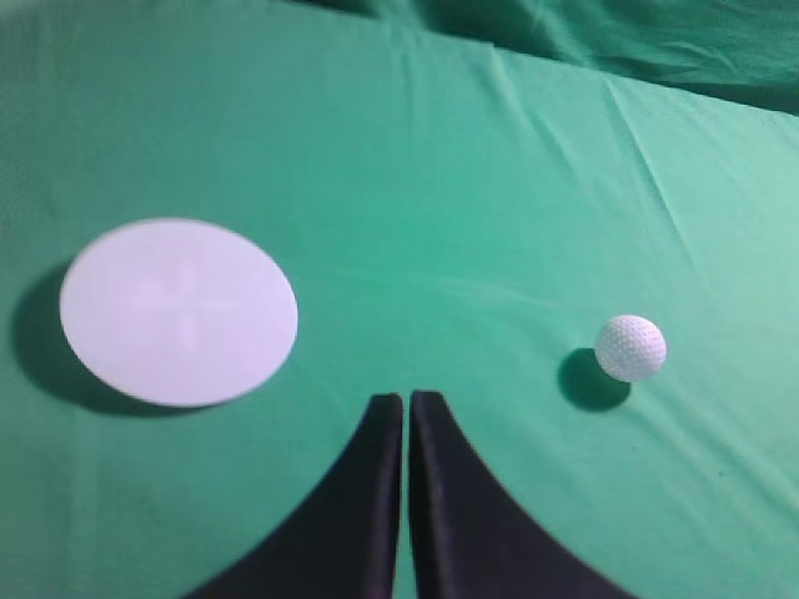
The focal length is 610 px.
[request] left/right distance from the fingertips to the ball at (631, 348)
[reply] right by 5.1 inches
[request] Looking down the gripper's axis, how far ahead of the tips is the ball at (631, 348)?
[reply] ~8.5 inches
